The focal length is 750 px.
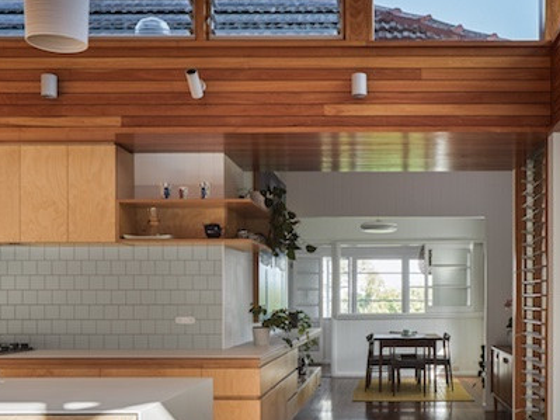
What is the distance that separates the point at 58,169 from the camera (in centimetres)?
556

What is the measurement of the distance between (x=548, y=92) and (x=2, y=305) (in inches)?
174

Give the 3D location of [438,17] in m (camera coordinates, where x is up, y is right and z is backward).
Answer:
(1.29, 1.07, -5.02)

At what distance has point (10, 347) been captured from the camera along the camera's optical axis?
19.0 ft

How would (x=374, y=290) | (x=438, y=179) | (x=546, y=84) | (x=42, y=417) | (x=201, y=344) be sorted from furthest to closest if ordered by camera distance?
1. (x=374, y=290)
2. (x=438, y=179)
3. (x=201, y=344)
4. (x=546, y=84)
5. (x=42, y=417)

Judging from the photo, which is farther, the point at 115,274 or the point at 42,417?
the point at 115,274

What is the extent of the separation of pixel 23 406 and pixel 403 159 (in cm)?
379

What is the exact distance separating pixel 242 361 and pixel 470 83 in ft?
8.01

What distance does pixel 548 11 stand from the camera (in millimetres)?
4888

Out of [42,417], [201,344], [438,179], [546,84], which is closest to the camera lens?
[42,417]

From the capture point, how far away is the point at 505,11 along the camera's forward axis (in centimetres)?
496

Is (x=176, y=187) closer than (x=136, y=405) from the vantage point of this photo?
No

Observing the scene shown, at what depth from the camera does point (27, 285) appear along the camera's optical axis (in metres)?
6.16

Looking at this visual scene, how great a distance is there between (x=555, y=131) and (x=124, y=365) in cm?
326

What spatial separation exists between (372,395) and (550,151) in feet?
17.3

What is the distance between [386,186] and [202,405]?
21.7 ft

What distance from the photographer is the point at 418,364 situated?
9145 mm

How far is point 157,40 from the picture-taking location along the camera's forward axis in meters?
5.26

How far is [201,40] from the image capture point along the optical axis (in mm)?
5236

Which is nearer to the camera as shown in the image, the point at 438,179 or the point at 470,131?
the point at 470,131

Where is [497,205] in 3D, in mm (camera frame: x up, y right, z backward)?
(59, 2713, -9130)

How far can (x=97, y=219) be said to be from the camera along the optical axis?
5.54m

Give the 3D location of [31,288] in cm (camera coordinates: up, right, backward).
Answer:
(-62, -191, -616)
